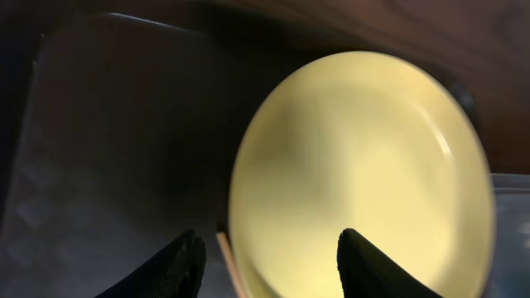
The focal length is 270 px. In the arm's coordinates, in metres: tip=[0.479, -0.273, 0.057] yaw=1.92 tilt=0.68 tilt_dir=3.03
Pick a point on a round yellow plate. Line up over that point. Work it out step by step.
Round yellow plate: pixel (359, 160)
Going straight down, the gripper lands at: (232, 226)
Offset right in the image ≈ 0.088 m
Offset up in the image ≈ 0.039 m
Image right, in the arm's axes = (cos(yaw), sin(yaw)) = (cos(1.92), sin(1.92)) = (-0.342, 0.940)
Image up, in the arm's axes = (-sin(yaw), cos(yaw)) = (-0.940, -0.342)
Move = offset right × image right + offset up × image up = 0.088 × (-0.342, 0.940) + 0.039 × (-0.940, -0.342) = (-0.067, 0.069) m
New position = tip + move = (0.479, -0.273) + (-0.067, 0.069) = (0.412, -0.204) m
Length of the move = √((-0.067)² + 0.069²) = 0.096 m
Lined up before moving (within 0.02 m)? 0.096 ≥ 0.02, so no
